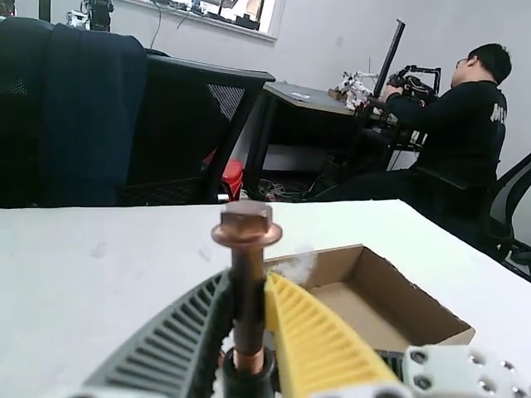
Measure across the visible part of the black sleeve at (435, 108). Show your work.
True size ~ 37.4 cm
Edges: (395, 115), (477, 102)
Apparent size = sqrt((477 - 395)**2 + (115 - 102)**2) = 83 px
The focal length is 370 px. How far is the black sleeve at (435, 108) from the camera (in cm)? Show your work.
Depth = focal length * true size / apparent size = 370 * 37.4 / 83 = 166.7 cm
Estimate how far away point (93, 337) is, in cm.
29.4
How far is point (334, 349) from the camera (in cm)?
8.1
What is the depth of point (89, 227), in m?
0.425
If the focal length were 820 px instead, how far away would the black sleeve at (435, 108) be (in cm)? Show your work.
Depth = focal length * true size / apparent size = 820 * 37.4 / 83 = 369.5 cm
